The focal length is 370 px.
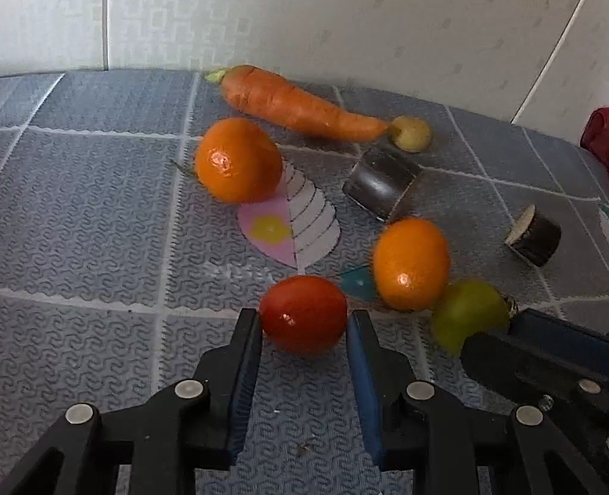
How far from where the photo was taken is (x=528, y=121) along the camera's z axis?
0.340m

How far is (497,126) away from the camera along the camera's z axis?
12.34 inches

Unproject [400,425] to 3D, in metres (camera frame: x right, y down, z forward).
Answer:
(0.022, 0.041, 0.075)

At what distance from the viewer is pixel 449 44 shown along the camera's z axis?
0.258m

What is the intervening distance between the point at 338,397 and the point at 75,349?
0.098m

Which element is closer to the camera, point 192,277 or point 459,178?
point 192,277

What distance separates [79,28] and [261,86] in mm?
152

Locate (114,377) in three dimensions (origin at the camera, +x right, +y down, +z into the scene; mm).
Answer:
(-65, 46, 109)

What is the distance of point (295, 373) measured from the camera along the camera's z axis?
129 millimetres

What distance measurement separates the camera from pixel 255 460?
0.348 feet

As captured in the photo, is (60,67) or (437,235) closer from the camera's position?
(437,235)

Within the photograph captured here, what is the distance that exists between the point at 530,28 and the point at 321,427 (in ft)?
1.172

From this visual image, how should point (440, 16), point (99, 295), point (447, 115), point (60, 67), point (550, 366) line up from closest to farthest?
1. point (550, 366)
2. point (99, 295)
3. point (60, 67)
4. point (440, 16)
5. point (447, 115)

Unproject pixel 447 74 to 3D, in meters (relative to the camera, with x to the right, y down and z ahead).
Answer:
(0.129, -0.153, 0.283)

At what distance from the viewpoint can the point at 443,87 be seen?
29.4cm

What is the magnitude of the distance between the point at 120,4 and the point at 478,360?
289 millimetres

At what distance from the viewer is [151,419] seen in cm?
6.9

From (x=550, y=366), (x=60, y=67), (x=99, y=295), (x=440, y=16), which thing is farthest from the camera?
(x=440, y=16)

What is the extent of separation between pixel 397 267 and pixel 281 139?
4.38 inches

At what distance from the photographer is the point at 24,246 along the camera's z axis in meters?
0.125

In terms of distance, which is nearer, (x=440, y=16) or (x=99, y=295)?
(x=99, y=295)

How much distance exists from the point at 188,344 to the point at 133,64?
8.63 inches

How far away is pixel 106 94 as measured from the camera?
199mm
